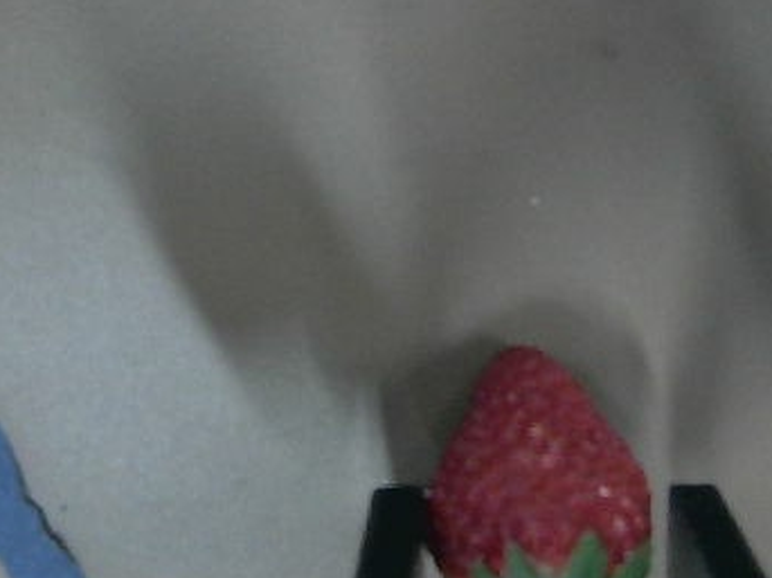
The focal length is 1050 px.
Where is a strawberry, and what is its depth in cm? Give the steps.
Position in the image: (541, 491)
Endpoints: (428, 495), (649, 495)
Size in pixels = 649 - 428 = 221 px
True size: about 3.0 cm
Distance = focal length * true size / size in pixels = 1050 * 3.0 / 221 = 14.3 cm
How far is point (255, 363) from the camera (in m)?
0.150
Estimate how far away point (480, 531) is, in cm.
13.6
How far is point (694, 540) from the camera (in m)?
0.141
